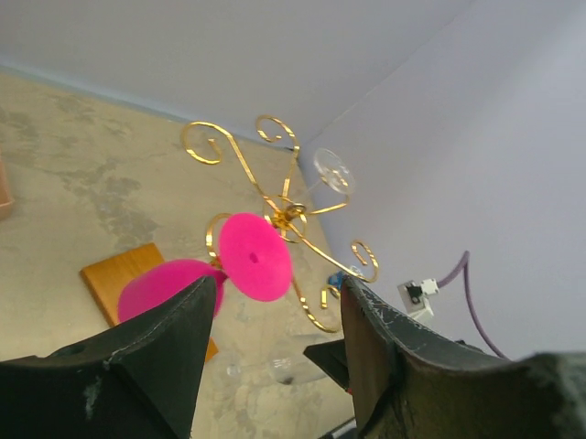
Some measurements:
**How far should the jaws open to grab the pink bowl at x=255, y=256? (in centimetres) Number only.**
7.2

